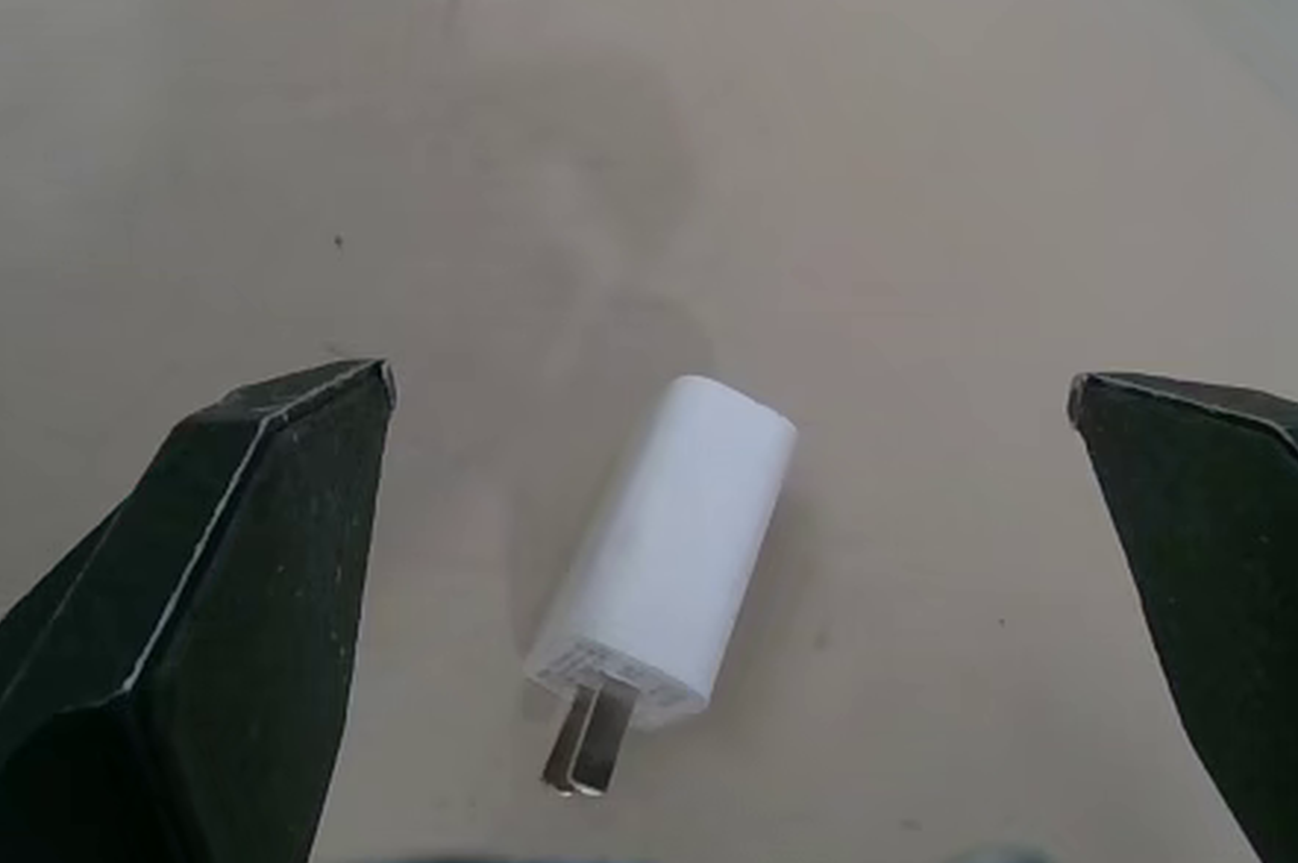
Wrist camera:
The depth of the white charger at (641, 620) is 0.16 m.
